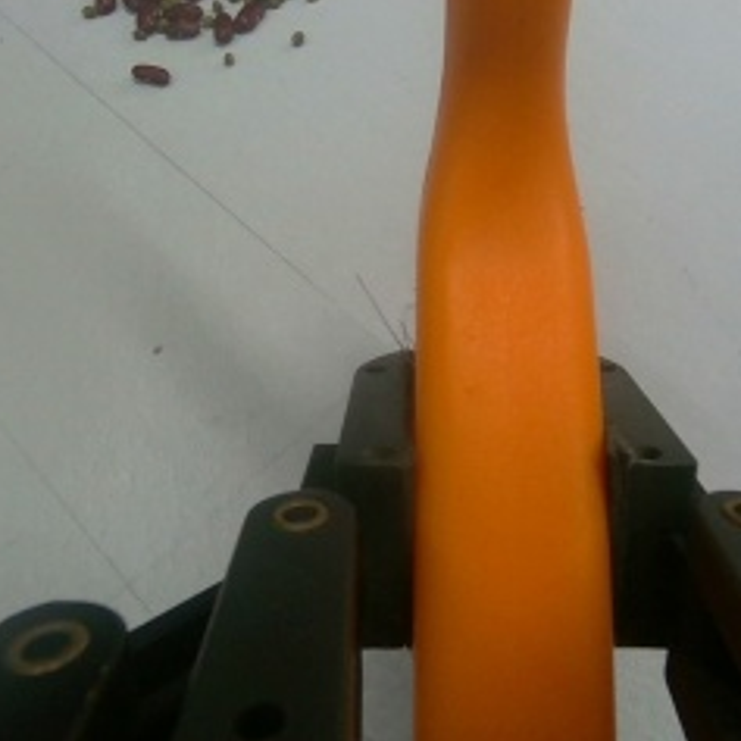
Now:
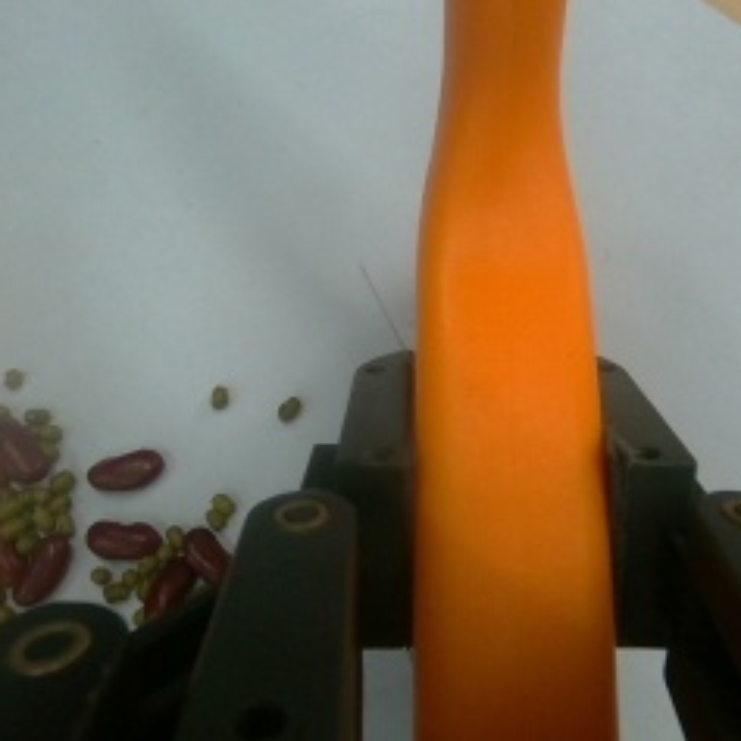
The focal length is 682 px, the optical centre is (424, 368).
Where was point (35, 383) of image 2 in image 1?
out of view
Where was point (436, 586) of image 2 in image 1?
moved
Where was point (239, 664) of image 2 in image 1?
on the gripper
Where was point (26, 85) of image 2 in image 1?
out of view
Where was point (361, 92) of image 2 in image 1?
out of view
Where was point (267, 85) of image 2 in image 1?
out of view
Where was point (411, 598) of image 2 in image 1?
on the gripper
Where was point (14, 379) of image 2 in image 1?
out of view
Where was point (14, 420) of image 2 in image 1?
out of view
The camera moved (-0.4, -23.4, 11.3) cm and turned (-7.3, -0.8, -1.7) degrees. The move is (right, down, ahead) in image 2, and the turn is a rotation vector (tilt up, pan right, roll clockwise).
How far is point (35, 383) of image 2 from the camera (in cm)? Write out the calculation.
Same point in image 1: out of view, so can't triangulate
Estimated depth ≈ 15.9 cm
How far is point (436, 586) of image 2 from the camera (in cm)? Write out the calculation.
Same point in image 1: it moved, so can't triangulate
Estimated depth ≈ 7.7 cm
